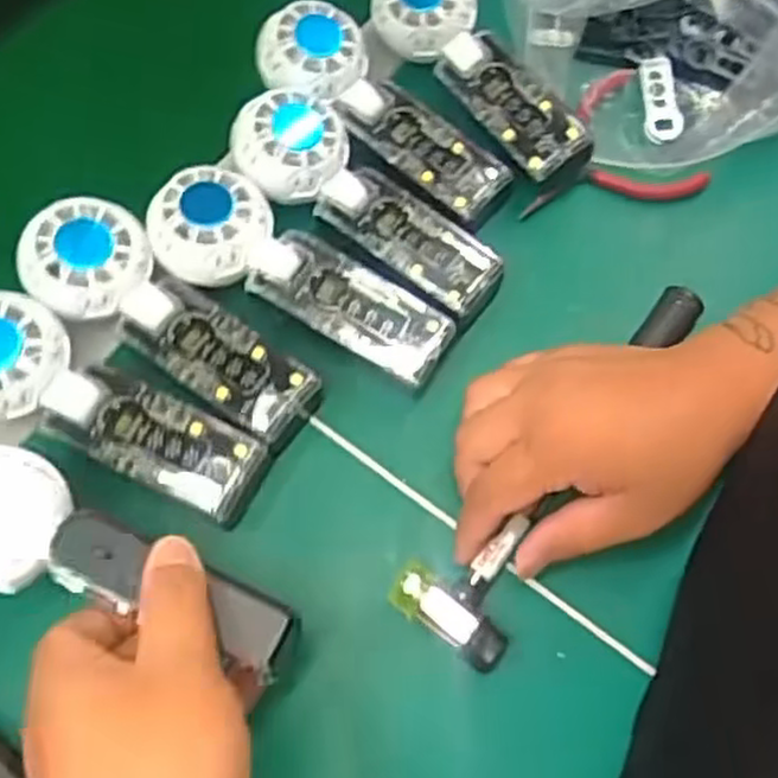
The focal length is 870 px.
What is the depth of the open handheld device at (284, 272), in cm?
46.5
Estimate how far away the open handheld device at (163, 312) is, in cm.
45.2
